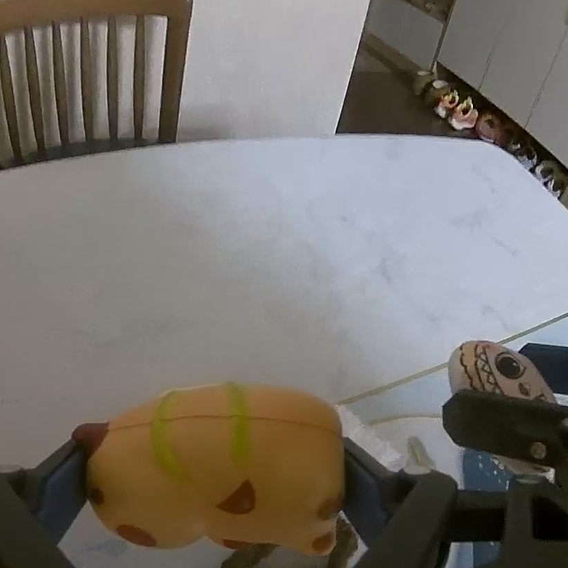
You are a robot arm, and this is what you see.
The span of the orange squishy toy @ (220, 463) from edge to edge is 4 centimeters.
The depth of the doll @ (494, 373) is 15 centimeters.
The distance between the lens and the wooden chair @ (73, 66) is 91 centimeters.
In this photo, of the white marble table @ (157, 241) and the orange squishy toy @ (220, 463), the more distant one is the white marble table.
